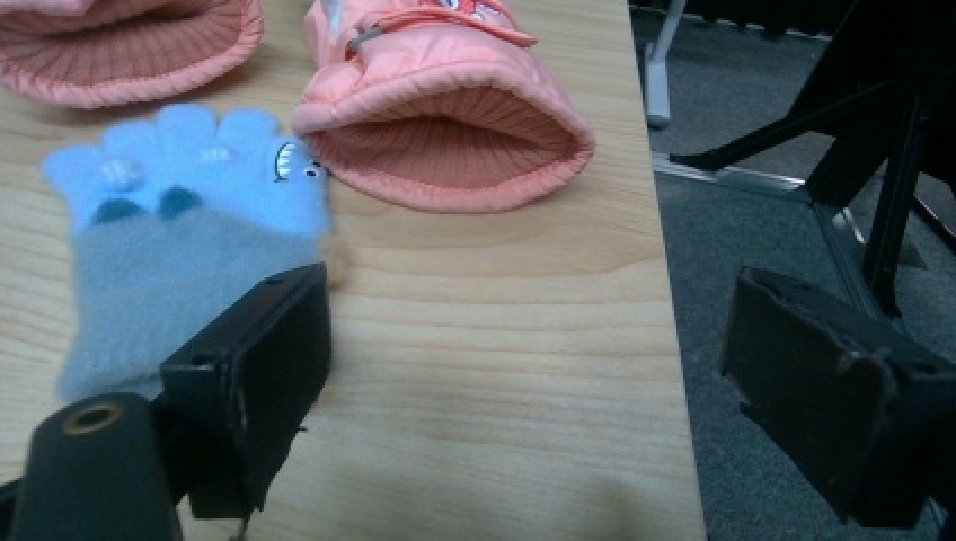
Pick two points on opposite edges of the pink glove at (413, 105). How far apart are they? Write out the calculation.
Actual size ≈ 8.6 cm
Endpoints: (301, 105), (571, 105)
Size in the image = 571 - 301 = 270 px
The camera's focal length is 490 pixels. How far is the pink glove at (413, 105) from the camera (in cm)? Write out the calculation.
Distance from the camera = focal length * actual size / size in the image = 490 * 8.6 / 270 = 15.6 cm
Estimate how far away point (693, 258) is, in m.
1.046
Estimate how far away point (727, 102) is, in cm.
151.7
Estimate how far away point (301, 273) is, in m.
0.091
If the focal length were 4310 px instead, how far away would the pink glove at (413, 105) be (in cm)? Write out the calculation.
Distance from the camera = focal length * actual size / size in the image = 4310 * 8.6 / 270 = 137.3 cm
